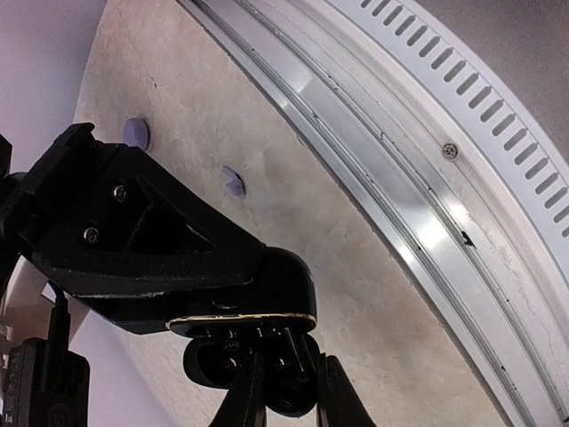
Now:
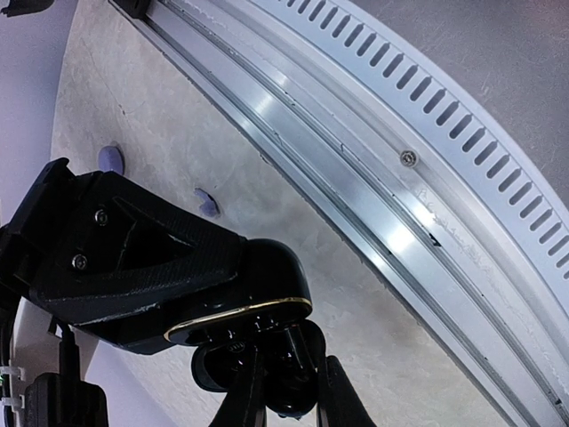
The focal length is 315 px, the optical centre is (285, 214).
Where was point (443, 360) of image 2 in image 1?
[459, 366]
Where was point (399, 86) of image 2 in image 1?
[446, 79]
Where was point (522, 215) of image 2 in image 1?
[555, 220]
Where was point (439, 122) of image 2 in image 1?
[483, 118]
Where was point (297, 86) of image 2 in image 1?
[343, 70]
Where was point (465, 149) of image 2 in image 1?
[506, 147]
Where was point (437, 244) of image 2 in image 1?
[469, 242]
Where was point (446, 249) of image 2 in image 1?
[478, 248]
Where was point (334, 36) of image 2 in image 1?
[385, 24]
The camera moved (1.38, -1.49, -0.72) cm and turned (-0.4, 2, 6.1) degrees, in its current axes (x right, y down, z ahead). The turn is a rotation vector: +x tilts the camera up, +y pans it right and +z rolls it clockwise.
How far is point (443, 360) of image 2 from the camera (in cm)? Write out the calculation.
Same point in image 1: (459, 366)
Lens distortion: too large to triangulate
Depth by eye ≈ 20.9 cm
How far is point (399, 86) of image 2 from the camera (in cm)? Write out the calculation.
Same point in image 1: (446, 79)
Lens distortion: too large to triangulate
Depth by eye ≈ 17.2 cm
